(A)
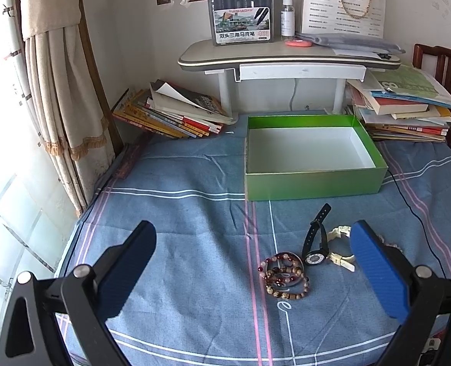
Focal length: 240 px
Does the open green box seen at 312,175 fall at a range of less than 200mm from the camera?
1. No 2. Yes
1.
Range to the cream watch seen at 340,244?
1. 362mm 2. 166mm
1.
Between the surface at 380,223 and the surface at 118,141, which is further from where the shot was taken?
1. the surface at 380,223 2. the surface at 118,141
2.
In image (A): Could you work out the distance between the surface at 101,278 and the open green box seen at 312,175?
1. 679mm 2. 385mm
2.
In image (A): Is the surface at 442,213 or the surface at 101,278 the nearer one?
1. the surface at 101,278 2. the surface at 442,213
1.
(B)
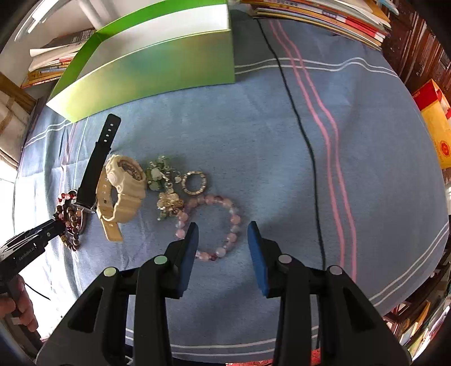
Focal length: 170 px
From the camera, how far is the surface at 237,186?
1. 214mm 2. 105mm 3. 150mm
3.
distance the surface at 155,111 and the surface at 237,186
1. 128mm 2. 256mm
1.
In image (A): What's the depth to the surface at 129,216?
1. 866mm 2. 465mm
2.
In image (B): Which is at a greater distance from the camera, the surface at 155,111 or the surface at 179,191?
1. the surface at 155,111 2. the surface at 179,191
1.
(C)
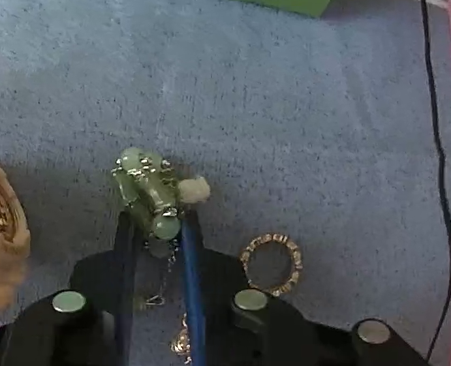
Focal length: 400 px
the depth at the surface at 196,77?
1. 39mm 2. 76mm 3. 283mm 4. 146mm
4.
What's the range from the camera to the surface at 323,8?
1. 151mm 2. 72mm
1.
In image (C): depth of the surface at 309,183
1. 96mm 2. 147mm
2.
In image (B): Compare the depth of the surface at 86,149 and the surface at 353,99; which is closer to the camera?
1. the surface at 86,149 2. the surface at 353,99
2.
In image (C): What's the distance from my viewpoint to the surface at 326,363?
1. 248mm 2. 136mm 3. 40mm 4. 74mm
4.
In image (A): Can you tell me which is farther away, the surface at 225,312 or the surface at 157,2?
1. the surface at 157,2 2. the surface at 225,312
1.
